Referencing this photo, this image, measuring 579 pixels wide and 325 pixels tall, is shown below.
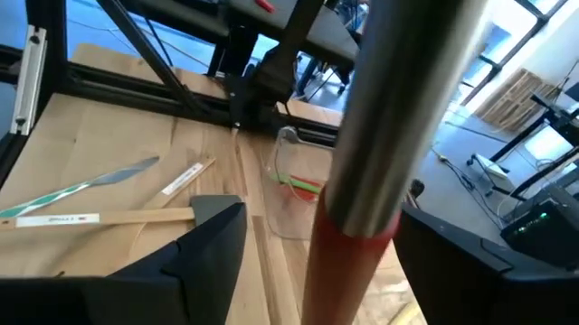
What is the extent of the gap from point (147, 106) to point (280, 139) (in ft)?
0.901

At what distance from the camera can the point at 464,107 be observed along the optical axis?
4776 millimetres

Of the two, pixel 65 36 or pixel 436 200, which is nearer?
pixel 65 36

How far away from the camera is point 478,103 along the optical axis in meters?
4.636

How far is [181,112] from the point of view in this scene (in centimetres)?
57.1

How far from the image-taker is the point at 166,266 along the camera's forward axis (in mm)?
60

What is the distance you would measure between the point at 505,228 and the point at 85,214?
315.2cm

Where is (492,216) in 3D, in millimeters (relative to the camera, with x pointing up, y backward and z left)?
(-517, -2801, -1899)

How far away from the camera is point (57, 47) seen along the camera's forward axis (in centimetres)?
43.9

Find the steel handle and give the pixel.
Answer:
[390, 107]

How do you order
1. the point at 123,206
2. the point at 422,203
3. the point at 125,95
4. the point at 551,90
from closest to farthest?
the point at 123,206
the point at 125,95
the point at 422,203
the point at 551,90

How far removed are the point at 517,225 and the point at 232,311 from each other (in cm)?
297.3

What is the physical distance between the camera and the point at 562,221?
225.4cm

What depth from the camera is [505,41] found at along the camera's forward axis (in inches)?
165.86

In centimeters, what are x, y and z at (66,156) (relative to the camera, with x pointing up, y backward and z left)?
(0.9, -41.4, 32.7)

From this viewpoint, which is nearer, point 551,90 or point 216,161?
point 216,161

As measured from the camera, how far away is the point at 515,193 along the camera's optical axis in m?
2.988

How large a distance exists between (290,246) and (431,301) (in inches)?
16.26
